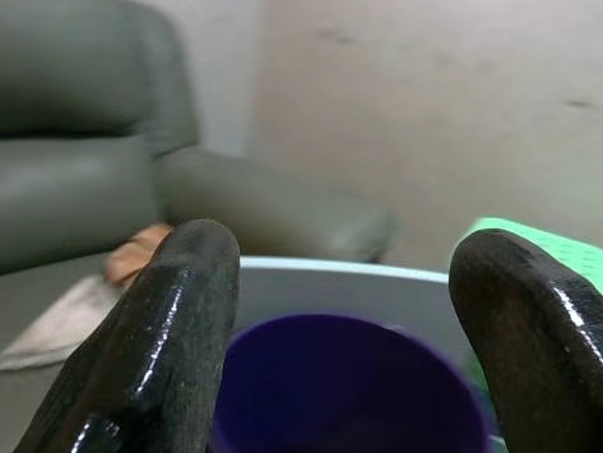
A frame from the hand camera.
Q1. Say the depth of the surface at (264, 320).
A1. The surface at (264, 320) has a depth from the camera of 583mm.

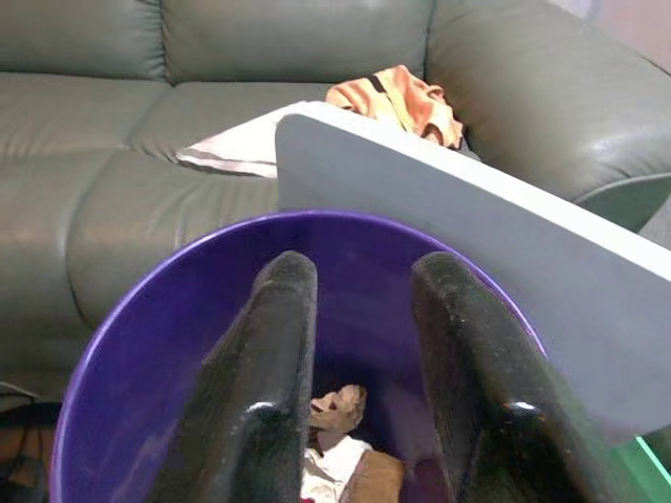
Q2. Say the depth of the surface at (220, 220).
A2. The surface at (220, 220) has a depth from the camera of 522mm.

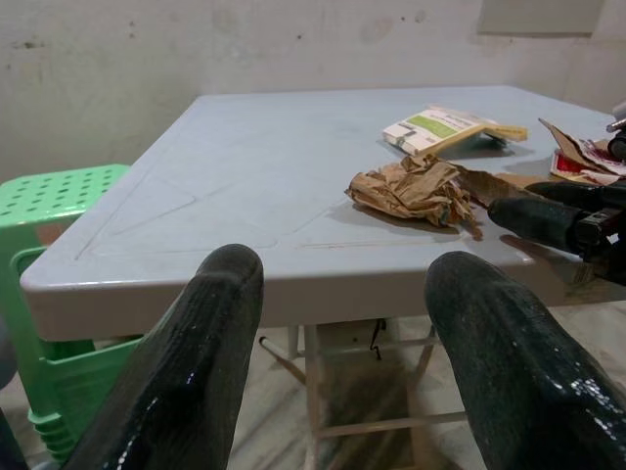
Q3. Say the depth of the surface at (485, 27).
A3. The surface at (485, 27) has a depth from the camera of 909mm.

